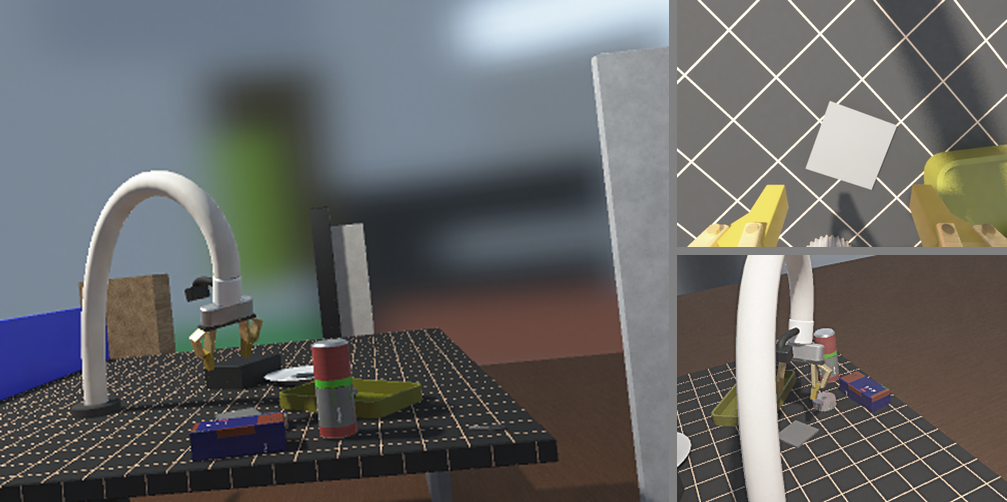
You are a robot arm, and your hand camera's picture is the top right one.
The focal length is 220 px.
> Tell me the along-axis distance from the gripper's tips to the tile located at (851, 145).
9.0 cm.
